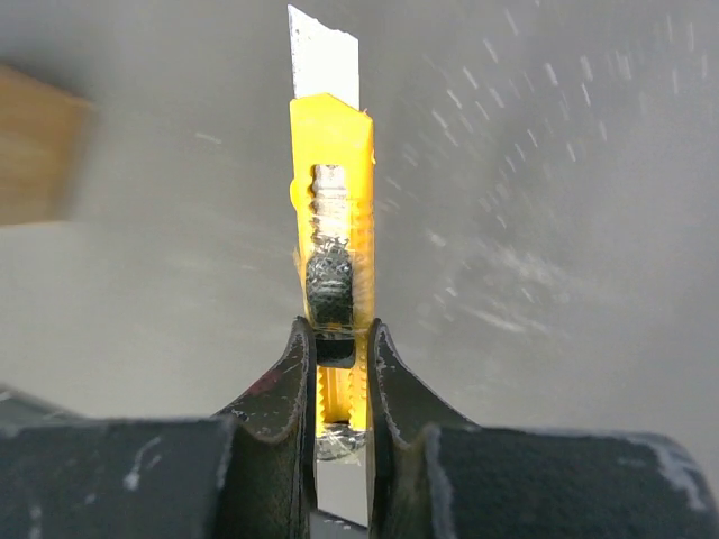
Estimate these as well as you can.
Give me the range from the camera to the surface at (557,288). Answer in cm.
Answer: 22.8
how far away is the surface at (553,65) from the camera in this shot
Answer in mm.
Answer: 211
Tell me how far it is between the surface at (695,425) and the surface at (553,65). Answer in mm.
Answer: 201
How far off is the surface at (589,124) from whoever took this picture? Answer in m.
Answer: 0.213
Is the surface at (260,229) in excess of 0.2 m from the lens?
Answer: yep
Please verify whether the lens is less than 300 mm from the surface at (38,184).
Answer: yep
